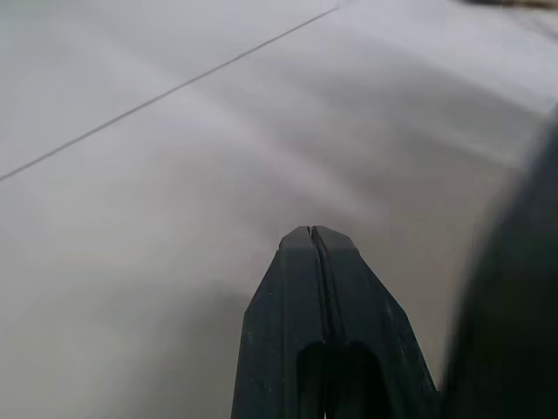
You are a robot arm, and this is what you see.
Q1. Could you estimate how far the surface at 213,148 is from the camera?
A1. 16.4 centimeters

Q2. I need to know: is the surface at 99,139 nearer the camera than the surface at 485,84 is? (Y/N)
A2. Y

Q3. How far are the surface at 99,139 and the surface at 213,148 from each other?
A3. 5.2 centimeters

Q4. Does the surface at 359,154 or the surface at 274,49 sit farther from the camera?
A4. the surface at 274,49

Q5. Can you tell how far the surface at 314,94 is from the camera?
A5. 20.8 centimeters

